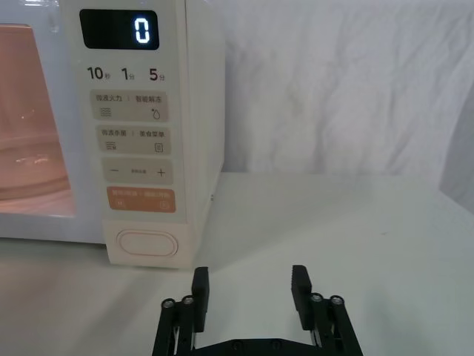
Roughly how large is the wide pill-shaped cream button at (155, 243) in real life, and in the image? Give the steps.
Real size: about 5.7 cm
Endpoints: (117, 242), (177, 244)
Size in pixels = sqrt((177 - 117)^2 + (244 - 242)^2) = 60 px
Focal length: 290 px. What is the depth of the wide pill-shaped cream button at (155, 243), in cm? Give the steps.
Depth = focal length * real size / size in pixels = 290 * 5.7 / 60 = 27.6 cm
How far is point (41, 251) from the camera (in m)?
0.314
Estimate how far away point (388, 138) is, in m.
0.577
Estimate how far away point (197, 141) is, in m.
0.262
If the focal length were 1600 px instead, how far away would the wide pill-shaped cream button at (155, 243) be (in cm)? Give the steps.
Depth = focal length * real size / size in pixels = 1600 * 5.7 / 60 = 152.0 cm
